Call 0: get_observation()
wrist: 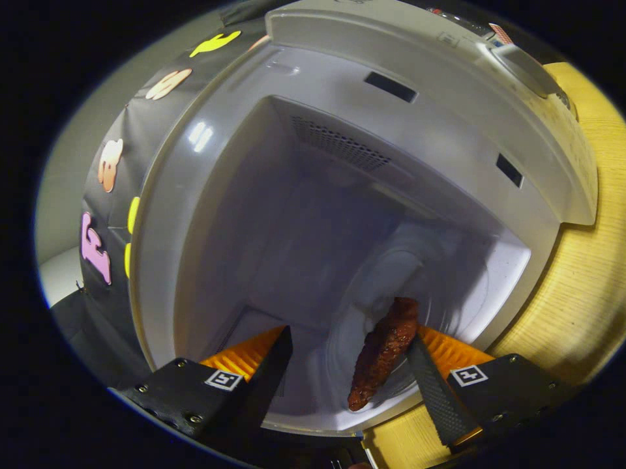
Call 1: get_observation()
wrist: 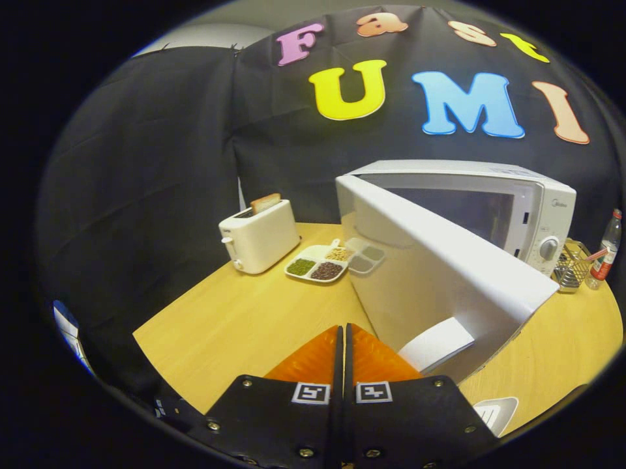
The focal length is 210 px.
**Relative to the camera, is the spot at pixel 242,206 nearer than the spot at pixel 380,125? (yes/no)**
no

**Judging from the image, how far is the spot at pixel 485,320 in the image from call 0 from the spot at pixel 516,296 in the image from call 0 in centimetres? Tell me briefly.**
Roughly 2.6 centimetres.

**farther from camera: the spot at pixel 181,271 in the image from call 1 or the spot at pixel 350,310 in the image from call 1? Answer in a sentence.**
The spot at pixel 181,271 in the image from call 1, it's more distant.

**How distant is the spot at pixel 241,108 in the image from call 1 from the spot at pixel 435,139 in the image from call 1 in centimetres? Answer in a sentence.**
My estimate is 84.8 centimetres.

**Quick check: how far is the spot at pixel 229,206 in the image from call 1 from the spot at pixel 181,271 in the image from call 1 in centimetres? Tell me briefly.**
Roughly 40.7 centimetres in a straight line.

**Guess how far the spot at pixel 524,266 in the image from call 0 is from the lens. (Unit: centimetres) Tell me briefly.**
Depth: 7.1 centimetres.

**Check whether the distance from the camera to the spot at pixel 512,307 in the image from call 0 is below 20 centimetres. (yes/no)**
yes

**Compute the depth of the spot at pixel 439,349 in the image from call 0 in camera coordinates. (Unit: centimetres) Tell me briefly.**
Looks like 8.1 centimetres.

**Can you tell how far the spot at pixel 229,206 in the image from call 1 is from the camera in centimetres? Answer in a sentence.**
I'd estimate 96.3 centimetres.

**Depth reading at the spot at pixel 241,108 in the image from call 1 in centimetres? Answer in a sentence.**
It's 79.3 centimetres away.

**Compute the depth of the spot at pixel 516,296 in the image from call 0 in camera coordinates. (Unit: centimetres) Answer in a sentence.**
It's roughly 7.5 centimetres from the lens.

